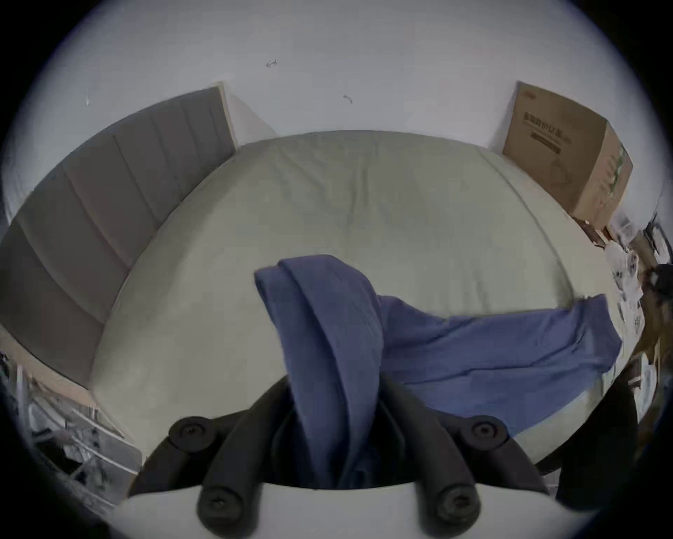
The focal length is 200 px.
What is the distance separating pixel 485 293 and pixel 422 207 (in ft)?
0.718

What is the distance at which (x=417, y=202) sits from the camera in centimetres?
39.0

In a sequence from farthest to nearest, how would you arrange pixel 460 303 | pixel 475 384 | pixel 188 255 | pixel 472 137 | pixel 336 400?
pixel 472 137 → pixel 188 255 → pixel 460 303 → pixel 475 384 → pixel 336 400

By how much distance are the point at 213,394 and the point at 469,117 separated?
1.352 metres

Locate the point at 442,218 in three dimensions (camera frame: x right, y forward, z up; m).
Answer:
(0.211, 0.355, 0.104)

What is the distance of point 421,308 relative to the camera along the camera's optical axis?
24.3 cm

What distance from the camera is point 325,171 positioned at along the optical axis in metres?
0.510

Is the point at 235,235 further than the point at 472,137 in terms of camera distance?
No

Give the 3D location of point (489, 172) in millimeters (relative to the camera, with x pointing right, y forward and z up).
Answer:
(550, 521, 352)

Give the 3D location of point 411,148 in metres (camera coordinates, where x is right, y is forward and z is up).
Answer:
(0.283, 0.633, 0.464)

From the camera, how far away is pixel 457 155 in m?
0.604

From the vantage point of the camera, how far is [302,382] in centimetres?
6.2

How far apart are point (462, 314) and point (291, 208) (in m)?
0.368

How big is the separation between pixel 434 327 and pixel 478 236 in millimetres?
256

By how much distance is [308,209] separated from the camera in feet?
1.292

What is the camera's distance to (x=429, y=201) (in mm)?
392

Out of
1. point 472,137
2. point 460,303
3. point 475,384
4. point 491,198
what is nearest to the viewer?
point 475,384

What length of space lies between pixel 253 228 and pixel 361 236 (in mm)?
212

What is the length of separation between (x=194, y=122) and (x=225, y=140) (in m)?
0.228

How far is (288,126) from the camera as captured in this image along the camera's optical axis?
2.601 ft

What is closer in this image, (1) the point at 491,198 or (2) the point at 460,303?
(2) the point at 460,303

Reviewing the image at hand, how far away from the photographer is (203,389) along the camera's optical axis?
185 mm

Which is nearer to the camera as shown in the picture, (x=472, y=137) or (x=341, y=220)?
(x=341, y=220)
